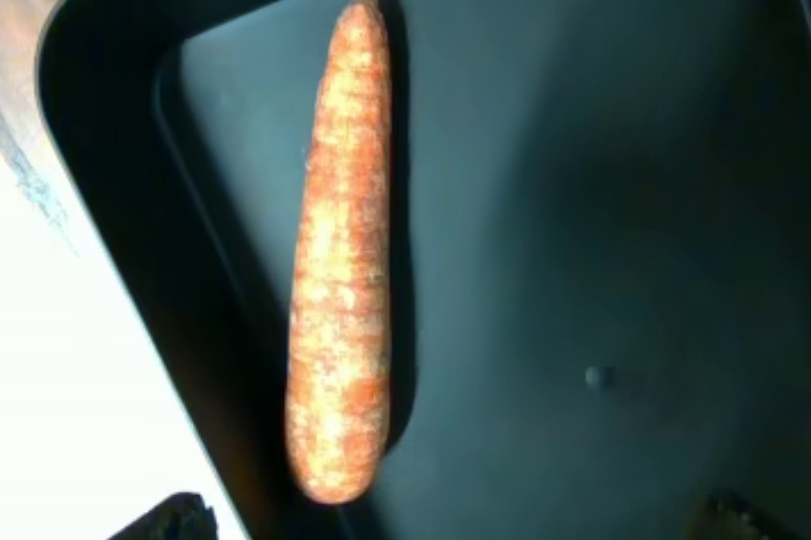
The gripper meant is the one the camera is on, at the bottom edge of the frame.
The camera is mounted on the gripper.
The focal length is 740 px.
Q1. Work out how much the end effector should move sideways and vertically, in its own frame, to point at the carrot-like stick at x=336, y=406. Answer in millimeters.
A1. 26 mm left / 39 mm down

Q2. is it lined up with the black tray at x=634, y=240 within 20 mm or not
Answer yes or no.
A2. no

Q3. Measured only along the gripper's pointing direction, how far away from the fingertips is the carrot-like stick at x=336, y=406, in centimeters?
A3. 7.8 cm

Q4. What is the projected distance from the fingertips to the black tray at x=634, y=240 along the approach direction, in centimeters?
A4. 11.4 cm

